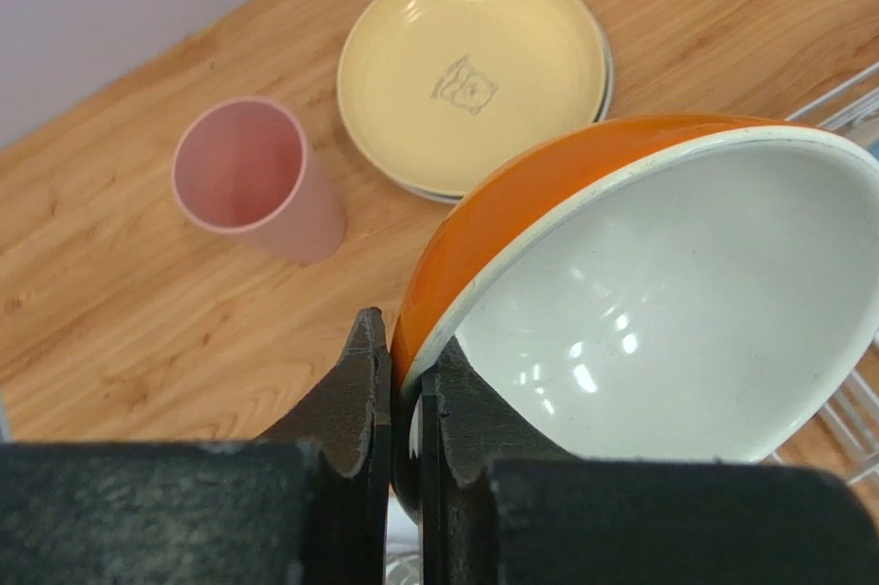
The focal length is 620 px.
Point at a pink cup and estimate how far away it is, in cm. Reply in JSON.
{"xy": [254, 192], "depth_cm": 45.1}
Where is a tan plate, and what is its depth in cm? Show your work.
Position in the image: (473, 57)
Endpoints: (349, 133), (582, 3)
Apparent size = √((582 − 349)² + (133 − 3)²) = 267 px
True size ≈ 20.2 cm
Depth = focal length × true size / apparent size = 620 × 20.2 / 267 = 46.9 cm
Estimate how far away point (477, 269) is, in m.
0.101
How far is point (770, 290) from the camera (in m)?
0.156
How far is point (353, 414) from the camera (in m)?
0.084
